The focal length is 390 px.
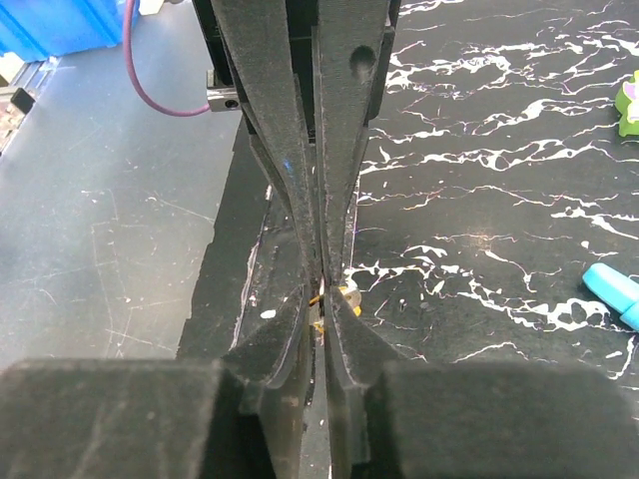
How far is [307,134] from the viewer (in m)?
0.129

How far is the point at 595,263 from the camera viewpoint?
0.313 meters

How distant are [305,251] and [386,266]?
22.1 centimetres

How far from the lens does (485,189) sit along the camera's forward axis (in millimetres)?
368

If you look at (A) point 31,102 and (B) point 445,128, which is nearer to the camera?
(B) point 445,128

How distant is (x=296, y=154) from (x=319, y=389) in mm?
241

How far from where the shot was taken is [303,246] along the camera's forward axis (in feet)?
0.462

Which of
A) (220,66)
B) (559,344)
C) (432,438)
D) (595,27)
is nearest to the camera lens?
(432,438)

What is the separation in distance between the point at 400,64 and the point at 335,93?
1.332 feet

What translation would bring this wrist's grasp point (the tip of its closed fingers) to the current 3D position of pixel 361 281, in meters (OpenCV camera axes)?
(0.039, 0.014, 0.201)

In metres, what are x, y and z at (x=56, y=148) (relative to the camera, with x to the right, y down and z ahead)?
(-0.373, -0.135, 0.548)

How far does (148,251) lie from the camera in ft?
1.375

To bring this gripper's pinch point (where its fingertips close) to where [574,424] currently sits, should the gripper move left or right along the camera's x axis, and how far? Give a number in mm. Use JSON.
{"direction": "right", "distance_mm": 21}

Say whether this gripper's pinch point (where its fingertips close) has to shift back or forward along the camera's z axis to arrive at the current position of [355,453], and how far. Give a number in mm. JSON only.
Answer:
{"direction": "back", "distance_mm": 89}

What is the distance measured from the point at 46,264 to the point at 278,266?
0.921ft

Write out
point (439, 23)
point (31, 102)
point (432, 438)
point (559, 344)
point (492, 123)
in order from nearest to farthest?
point (432, 438) → point (559, 344) → point (492, 123) → point (439, 23) → point (31, 102)

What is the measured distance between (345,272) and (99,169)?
364 mm

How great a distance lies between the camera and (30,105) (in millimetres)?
615

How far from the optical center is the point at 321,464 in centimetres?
28.9

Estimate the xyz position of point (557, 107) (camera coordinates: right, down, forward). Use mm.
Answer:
(243, -139, 396)

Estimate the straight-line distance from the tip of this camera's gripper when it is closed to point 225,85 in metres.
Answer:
0.099

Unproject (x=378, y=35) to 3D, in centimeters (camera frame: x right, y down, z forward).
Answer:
(1.7, -6.0, 11.2)

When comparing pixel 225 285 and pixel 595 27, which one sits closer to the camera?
pixel 225 285

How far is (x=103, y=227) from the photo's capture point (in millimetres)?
452

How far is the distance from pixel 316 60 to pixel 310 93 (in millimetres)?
14

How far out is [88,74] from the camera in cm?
62.6

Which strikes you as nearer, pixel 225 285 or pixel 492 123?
pixel 225 285
